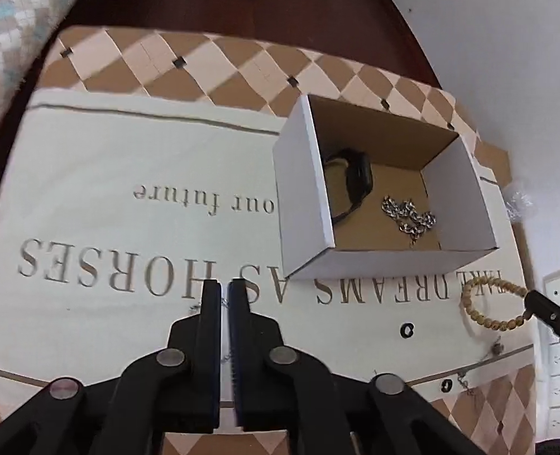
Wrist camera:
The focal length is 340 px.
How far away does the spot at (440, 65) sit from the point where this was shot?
119.0 cm
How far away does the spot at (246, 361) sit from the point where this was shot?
8.3 cm
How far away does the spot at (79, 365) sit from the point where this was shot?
18.5 cm
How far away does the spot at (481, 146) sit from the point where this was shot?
44.4 cm
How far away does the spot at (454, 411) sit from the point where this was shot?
27.1 cm
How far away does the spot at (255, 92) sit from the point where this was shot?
32.4 cm
